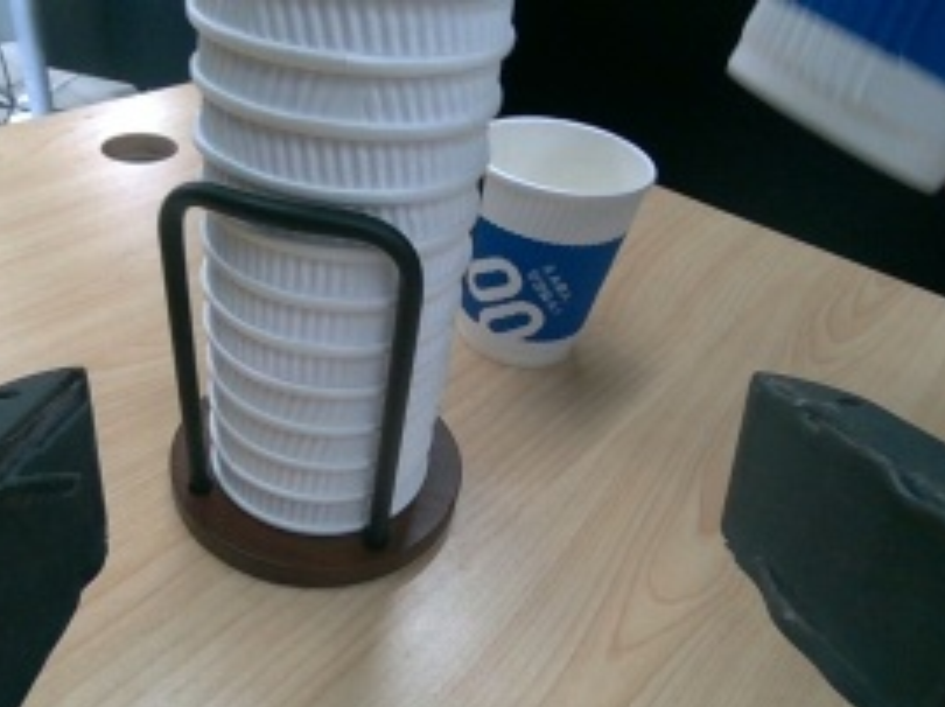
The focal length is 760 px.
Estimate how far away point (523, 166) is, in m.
0.35
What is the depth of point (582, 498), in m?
0.29
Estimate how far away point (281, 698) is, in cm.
22.2
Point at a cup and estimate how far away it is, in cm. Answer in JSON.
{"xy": [530, 306], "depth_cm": 33.0}
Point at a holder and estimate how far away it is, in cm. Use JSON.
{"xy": [278, 554], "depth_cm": 24.6}
